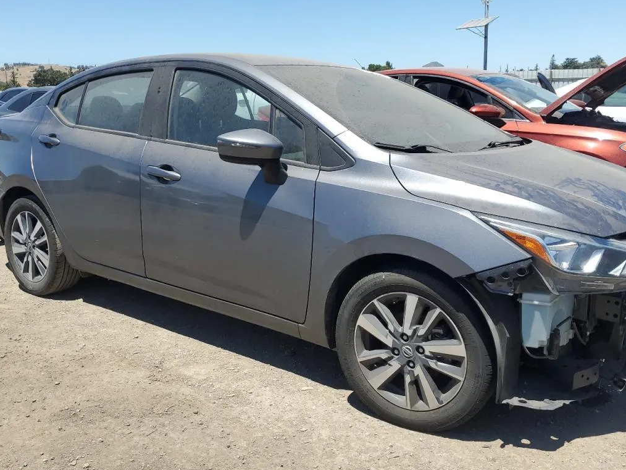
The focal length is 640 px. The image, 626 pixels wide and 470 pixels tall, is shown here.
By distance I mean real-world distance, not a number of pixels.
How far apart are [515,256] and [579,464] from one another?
94cm

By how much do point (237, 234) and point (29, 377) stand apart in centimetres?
139

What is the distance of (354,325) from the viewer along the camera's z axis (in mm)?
2996

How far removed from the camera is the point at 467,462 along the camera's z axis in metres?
2.69

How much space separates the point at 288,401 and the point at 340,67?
2.07 m

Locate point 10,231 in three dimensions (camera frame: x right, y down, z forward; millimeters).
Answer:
(-2240, -29, 4802)

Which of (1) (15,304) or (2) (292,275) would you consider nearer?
(2) (292,275)

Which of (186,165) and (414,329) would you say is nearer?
(414,329)

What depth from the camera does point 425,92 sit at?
166 inches

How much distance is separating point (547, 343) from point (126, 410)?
1.97m

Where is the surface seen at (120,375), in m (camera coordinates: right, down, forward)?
(-1.04, 0.76, 3.52)

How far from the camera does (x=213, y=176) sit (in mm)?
3409

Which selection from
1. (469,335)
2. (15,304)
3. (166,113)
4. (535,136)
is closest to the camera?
(469,335)

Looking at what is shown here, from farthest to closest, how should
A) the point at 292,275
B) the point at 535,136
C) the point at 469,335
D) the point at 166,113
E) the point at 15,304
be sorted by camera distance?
the point at 535,136 > the point at 15,304 > the point at 166,113 > the point at 292,275 > the point at 469,335

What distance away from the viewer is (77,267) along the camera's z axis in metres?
4.36

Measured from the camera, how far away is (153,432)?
2940 mm

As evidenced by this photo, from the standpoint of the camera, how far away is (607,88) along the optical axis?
5.78 metres

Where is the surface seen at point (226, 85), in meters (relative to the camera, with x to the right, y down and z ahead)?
(-0.48, -0.83, 3.57)

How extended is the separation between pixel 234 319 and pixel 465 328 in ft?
6.78

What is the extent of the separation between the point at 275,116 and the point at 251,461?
65.9 inches

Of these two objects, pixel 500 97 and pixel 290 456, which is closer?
pixel 290 456

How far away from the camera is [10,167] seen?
4.64 meters

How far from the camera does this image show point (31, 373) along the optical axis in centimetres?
356
